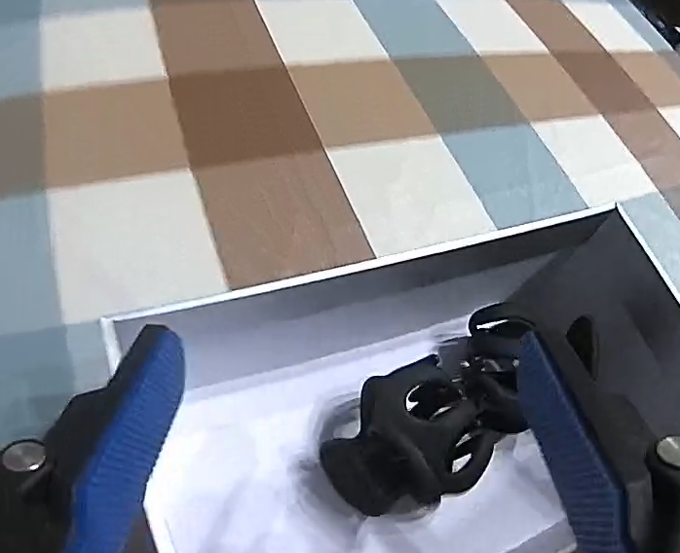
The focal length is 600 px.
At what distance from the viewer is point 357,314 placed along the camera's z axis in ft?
0.641

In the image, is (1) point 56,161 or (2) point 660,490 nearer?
(2) point 660,490

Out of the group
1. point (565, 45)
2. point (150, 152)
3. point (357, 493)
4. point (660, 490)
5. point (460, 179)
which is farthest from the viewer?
point (565, 45)

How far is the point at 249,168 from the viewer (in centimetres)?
26.2

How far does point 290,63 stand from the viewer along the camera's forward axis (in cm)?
30.6

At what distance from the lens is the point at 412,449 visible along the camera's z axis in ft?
0.554

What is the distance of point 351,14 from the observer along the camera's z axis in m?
0.343

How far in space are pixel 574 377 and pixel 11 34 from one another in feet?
1.037

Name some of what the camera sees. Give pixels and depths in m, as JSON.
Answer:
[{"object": "open box", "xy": [661, 298], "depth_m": 0.197}]

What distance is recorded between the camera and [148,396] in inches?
3.89

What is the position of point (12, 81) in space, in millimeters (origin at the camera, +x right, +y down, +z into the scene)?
(-165, -91, 255)

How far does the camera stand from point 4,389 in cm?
18.5

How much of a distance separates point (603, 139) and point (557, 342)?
10.74 inches

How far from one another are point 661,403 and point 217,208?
0.637ft

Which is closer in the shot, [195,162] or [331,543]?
[331,543]

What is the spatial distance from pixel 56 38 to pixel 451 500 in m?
0.291

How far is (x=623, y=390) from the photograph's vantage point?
0.709 ft

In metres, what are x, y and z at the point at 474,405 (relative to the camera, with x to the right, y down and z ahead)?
(0.042, 0.042, 0.185)
